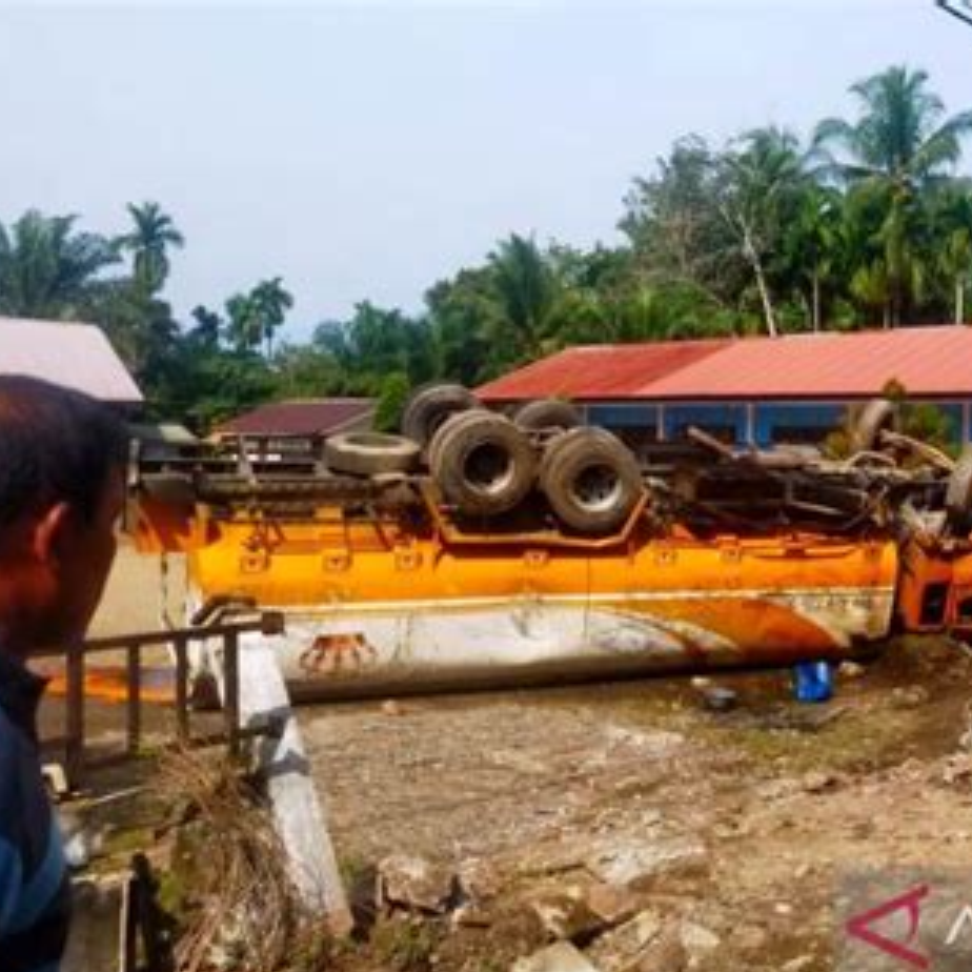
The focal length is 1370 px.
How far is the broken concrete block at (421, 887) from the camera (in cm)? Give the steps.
Edges: (375, 866), (458, 886)
Real size ≈ 33.6 cm
Size in pixels = √((458 - 375)² + (886 - 866)²) = 85 px
Distance = focal length × real size / size in pixels = 1370 × 33.6 / 85 = 541.6 cm
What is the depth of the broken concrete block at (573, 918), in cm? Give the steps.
Edges: (537, 918), (605, 918)
Real size ≈ 25.3 cm
Size in pixels = 605 - 537 = 68 px
Distance = focal length × real size / size in pixels = 1370 × 25.3 / 68 = 509.7 cm
